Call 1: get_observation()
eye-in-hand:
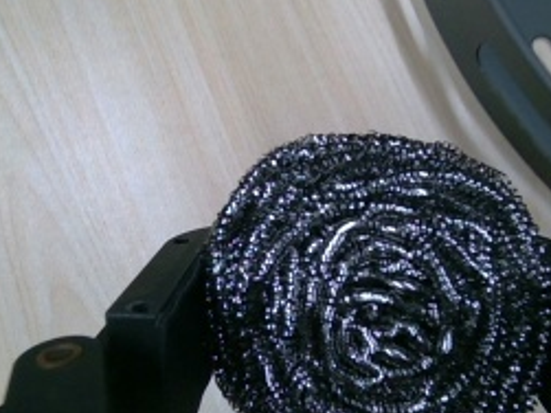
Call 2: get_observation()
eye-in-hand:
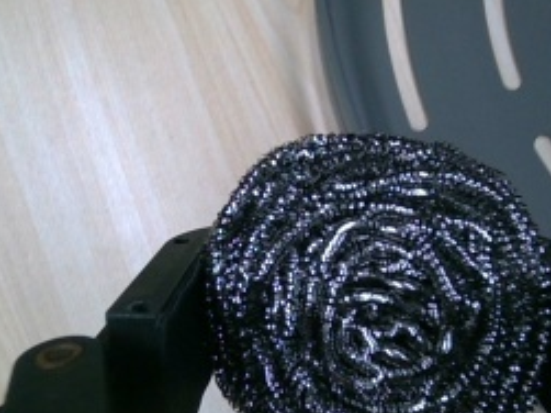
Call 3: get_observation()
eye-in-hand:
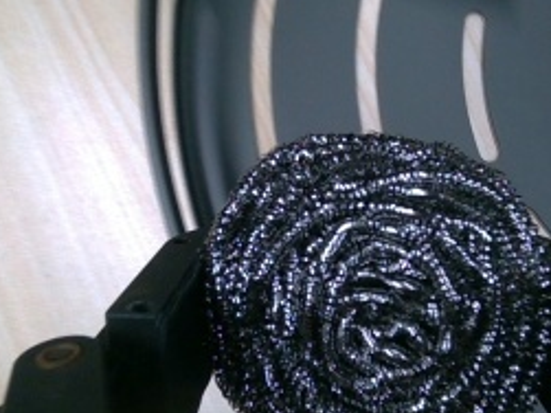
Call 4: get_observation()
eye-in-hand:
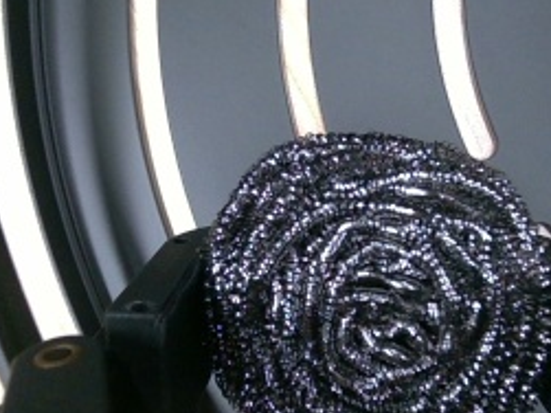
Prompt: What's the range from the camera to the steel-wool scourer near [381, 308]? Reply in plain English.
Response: Somewhere near 71 mm.

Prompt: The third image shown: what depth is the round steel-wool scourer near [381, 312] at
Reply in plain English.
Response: 73 mm or so.

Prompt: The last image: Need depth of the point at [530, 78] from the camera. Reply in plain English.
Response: Roughly 119 mm.

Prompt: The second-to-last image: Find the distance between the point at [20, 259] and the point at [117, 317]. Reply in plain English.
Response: The distance is about 148 mm.

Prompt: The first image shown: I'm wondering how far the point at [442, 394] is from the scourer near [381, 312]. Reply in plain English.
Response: Best guess: 17 mm.

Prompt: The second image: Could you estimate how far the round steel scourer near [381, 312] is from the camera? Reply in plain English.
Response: 73 mm or so.

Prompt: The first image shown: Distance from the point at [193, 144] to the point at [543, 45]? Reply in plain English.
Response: Best guess: 133 mm.

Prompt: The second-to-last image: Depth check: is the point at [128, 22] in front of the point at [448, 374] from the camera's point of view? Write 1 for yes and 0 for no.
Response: 0

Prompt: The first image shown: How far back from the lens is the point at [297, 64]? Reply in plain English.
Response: That's 178 mm.

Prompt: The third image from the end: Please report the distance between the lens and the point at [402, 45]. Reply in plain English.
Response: Roughly 188 mm.

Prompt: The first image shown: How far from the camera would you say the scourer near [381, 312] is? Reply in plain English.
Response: Its depth is about 73 mm.

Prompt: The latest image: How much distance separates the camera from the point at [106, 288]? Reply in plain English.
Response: It's about 131 mm away.

